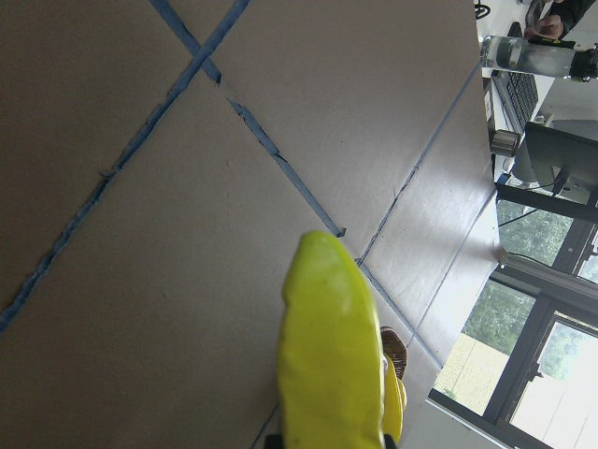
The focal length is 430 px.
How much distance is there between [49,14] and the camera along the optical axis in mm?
240

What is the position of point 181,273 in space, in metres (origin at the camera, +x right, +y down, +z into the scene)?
(-0.103, 0.041, 0.380)

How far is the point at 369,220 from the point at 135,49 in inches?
15.84

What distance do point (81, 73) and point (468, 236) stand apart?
924 mm

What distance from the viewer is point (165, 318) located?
0.38 meters

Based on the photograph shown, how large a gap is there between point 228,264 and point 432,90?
0.40 metres

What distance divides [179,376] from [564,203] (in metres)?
1.05

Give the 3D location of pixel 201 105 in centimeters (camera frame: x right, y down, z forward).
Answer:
(-7.6, -9.4, 33.7)

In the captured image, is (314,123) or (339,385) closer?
(339,385)

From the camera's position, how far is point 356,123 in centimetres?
50.8

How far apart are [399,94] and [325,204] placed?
179 mm

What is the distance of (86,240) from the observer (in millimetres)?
303

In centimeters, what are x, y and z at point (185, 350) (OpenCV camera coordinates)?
(-10.9, 11.8, 41.5)

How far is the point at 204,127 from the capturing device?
346 mm

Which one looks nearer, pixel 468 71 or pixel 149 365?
pixel 149 365

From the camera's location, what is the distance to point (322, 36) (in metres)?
0.41

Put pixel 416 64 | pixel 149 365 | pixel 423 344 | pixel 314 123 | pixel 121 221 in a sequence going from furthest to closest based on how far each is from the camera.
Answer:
pixel 423 344 → pixel 416 64 → pixel 314 123 → pixel 149 365 → pixel 121 221

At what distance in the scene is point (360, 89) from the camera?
0.49 metres

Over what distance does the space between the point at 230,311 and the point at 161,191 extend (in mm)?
163

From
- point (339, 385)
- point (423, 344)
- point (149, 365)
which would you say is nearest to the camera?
point (339, 385)

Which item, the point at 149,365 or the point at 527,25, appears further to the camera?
the point at 527,25

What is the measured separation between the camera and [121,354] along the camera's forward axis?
0.36 metres

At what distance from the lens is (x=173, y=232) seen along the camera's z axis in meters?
0.36
